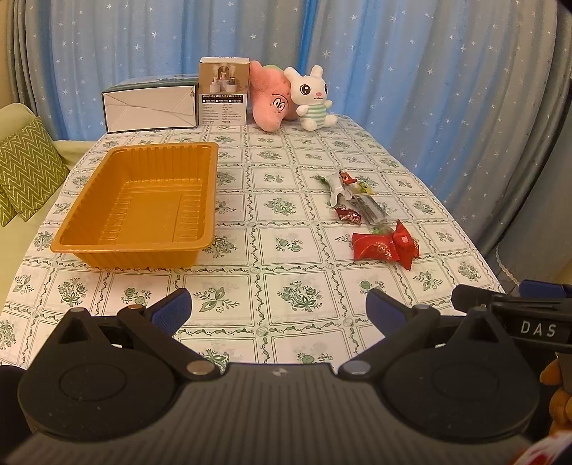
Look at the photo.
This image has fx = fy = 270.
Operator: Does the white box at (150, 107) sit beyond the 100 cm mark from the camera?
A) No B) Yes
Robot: A
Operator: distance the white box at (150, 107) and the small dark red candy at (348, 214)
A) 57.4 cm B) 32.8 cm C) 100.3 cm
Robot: A
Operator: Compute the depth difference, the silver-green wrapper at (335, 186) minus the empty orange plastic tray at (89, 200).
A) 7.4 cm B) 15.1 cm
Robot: B
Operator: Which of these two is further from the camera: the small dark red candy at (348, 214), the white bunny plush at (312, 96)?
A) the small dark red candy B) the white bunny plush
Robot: B
